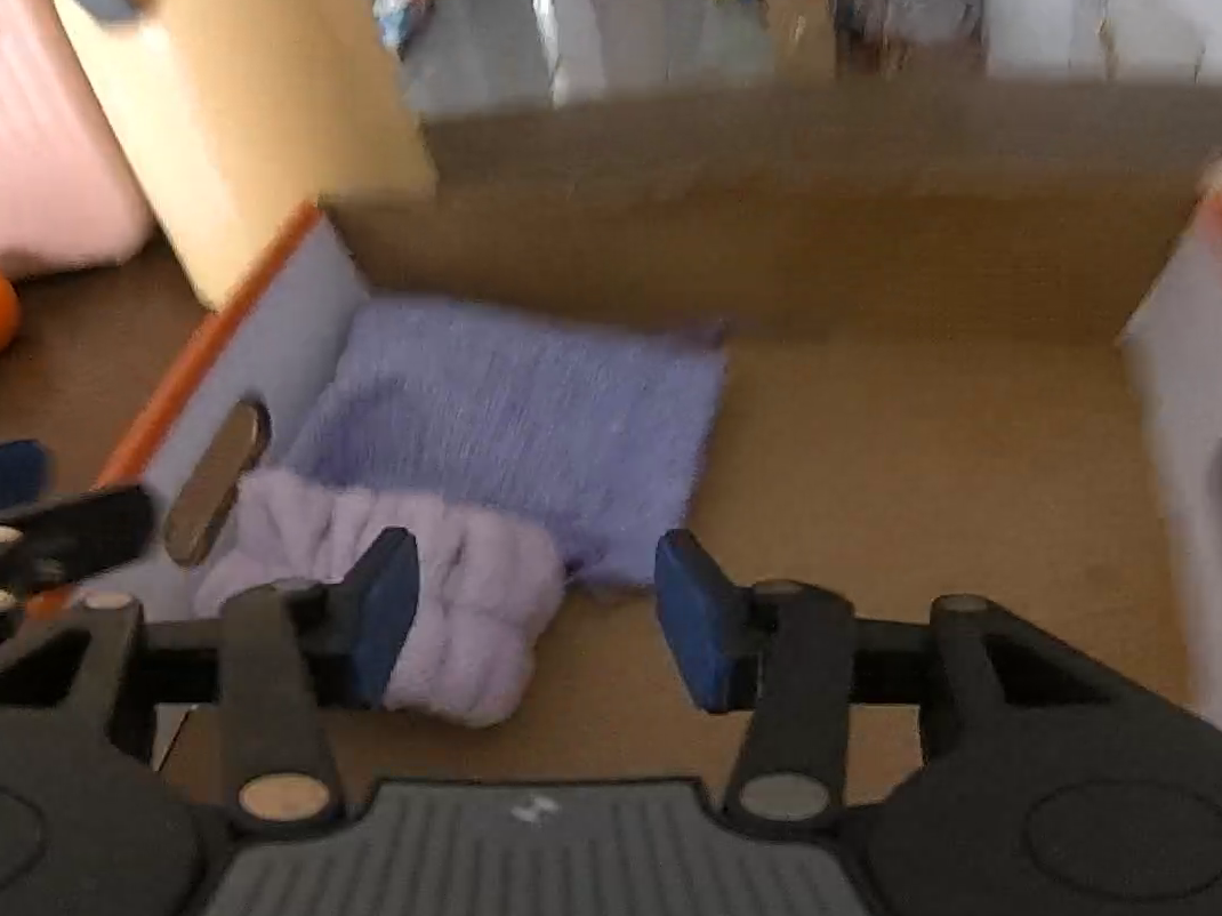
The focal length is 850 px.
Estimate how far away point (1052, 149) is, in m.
0.356
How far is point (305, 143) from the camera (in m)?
0.348
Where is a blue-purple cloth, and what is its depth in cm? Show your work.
Position in the image: (571, 428)
Edge pixels: (337, 369), (696, 479)
Size in the image = √((696 − 337)² + (479 − 369)²) = 375 px
True size ≈ 12.3 cm
Depth = focal length × true size ÷ size in the image = 850 × 12.3 ÷ 375 = 27.9 cm
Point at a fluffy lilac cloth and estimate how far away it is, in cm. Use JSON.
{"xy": [489, 593], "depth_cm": 20.9}
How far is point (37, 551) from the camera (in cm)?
12.5
